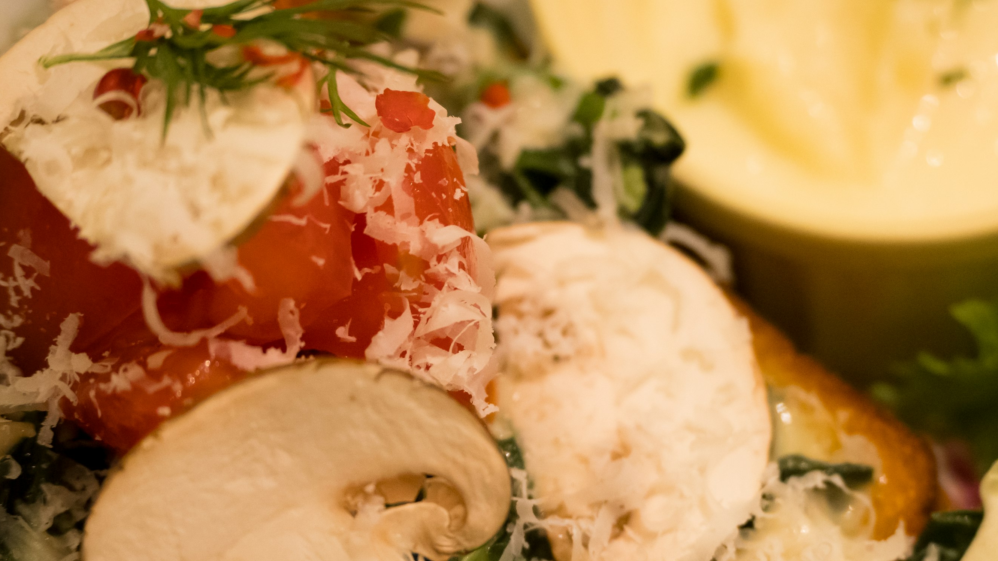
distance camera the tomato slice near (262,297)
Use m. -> 0.139 m
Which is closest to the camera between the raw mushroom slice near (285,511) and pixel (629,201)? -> the raw mushroom slice near (285,511)
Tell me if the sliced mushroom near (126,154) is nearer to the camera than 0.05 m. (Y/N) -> N
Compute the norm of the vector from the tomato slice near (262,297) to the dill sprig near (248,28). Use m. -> 0.026 m
